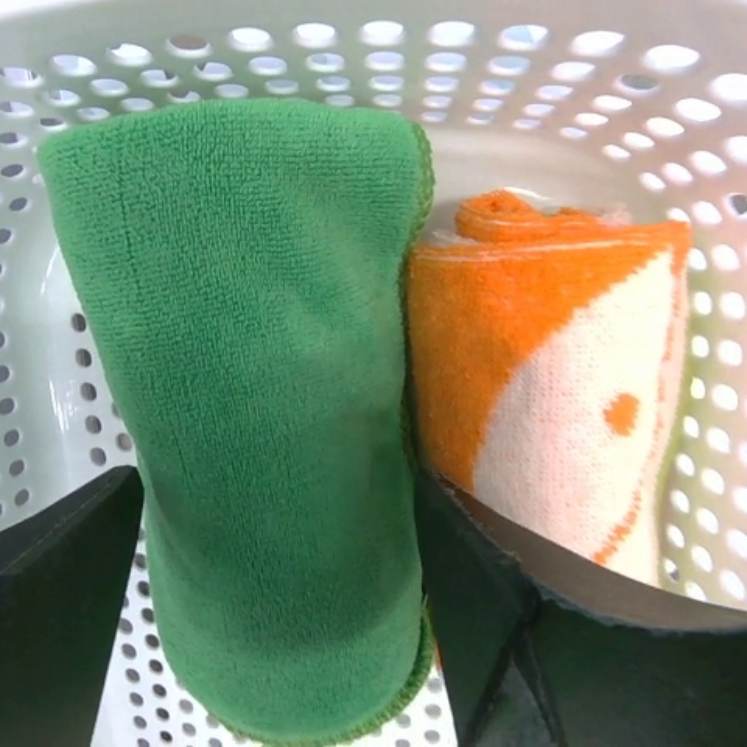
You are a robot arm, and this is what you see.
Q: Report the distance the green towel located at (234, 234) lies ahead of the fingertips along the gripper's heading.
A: Roughly 0.6 inches ahead of the tips.
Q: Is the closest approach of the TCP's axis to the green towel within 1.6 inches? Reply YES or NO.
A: NO
